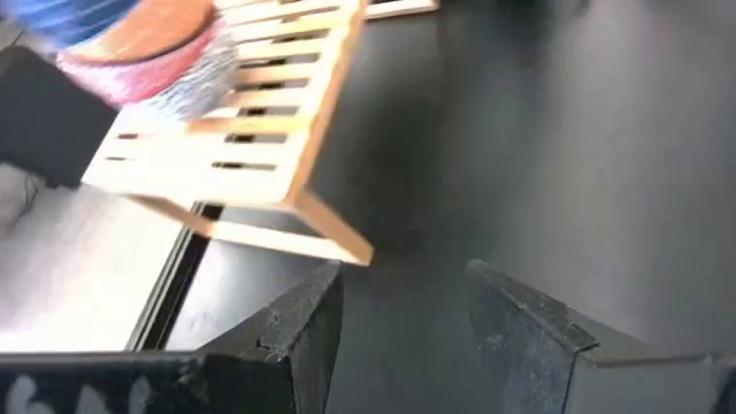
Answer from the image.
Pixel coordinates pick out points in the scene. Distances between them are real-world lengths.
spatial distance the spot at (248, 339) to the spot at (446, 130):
40.7 cm
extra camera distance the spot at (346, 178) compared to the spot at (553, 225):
11.4 cm
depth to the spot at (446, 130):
43.6 cm
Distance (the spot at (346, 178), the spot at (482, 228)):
17.7 cm
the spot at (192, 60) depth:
27.0 cm
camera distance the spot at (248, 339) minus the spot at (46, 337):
-181.1 cm
